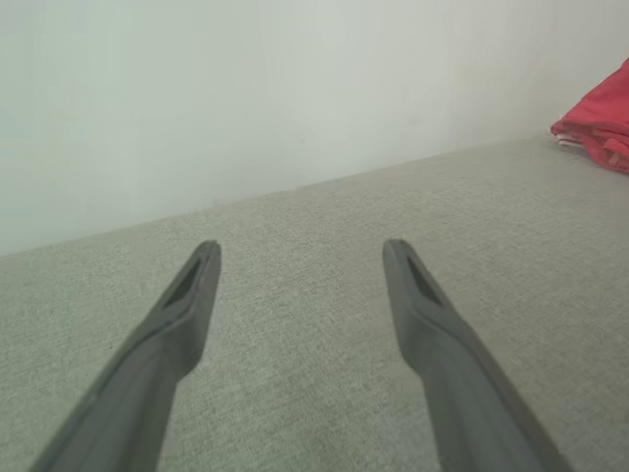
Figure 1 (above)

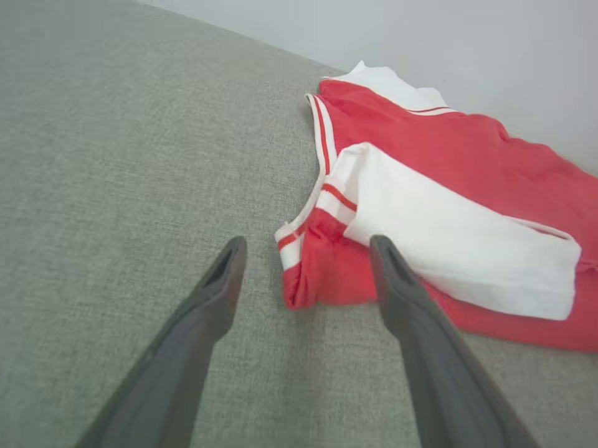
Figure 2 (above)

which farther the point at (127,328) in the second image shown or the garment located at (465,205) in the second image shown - the garment located at (465,205) in the second image shown
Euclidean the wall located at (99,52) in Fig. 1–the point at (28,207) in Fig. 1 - 174mm
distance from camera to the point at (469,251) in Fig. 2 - 152mm
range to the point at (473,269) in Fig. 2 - 149mm
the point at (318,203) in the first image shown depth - 327mm
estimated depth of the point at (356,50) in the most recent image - 507mm
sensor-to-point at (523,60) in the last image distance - 511mm
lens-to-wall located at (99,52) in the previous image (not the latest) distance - 375mm
